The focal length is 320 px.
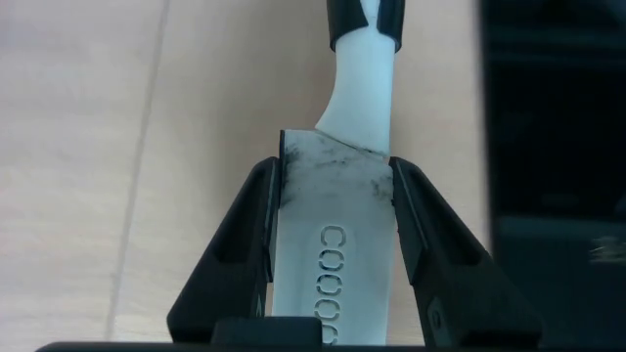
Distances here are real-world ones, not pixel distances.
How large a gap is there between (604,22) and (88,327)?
0.988ft

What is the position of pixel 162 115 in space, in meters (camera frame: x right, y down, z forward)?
(-0.078, -0.031, 0.168)

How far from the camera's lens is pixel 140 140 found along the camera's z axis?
0.165 meters

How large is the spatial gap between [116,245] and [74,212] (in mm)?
29

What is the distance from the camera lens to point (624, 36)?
16.8 cm

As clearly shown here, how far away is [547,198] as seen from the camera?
6.22 inches

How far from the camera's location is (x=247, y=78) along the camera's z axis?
0.172m

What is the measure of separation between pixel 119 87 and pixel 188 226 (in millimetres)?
87

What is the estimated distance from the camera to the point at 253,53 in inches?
6.89

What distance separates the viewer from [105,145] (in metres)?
0.165

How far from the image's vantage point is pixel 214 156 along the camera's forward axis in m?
0.162

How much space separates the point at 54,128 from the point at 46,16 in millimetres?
72

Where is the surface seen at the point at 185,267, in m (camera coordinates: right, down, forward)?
(-0.059, 0.044, 0.149)

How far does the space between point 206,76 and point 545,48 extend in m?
0.182

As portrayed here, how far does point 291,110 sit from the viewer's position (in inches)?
6.57

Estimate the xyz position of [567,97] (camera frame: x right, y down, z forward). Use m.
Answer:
(0.133, -0.040, 0.163)

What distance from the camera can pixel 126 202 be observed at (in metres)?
0.157

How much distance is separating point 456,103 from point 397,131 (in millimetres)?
35
